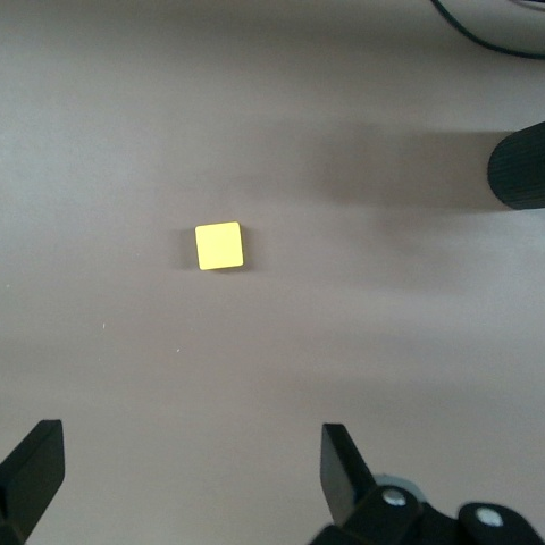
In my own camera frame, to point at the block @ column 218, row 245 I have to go up.
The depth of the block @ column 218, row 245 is nineteen inches.
